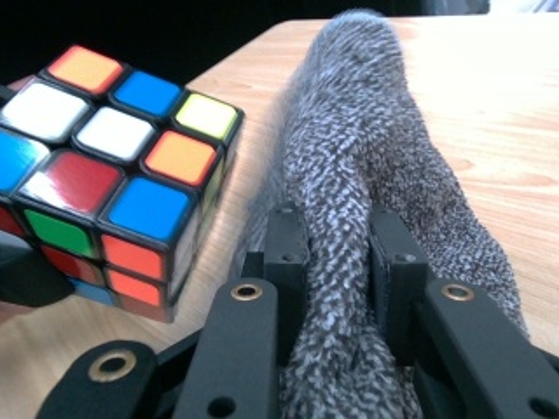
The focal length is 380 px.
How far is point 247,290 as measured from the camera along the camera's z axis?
0.072m

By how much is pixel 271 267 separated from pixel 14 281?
0.083 m

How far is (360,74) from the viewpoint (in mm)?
120

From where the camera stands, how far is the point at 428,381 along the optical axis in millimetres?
67

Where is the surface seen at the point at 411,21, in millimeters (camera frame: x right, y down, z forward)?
(163, -232, 459)

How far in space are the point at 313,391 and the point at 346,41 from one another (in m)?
0.110

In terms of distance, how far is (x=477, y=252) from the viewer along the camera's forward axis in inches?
5.18

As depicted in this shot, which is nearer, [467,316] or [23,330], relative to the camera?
[467,316]

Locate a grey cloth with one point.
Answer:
(365, 175)

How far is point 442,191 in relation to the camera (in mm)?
133

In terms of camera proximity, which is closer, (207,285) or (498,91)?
(207,285)

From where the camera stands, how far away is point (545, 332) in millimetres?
165

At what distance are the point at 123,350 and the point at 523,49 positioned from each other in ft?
1.339

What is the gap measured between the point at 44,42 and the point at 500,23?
2.824 feet

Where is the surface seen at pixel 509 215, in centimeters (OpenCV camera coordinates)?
(13.5, 0.4, 21.6)

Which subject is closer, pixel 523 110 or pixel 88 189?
pixel 88 189

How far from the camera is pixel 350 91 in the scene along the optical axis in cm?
11.7

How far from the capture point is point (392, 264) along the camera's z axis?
0.239 ft
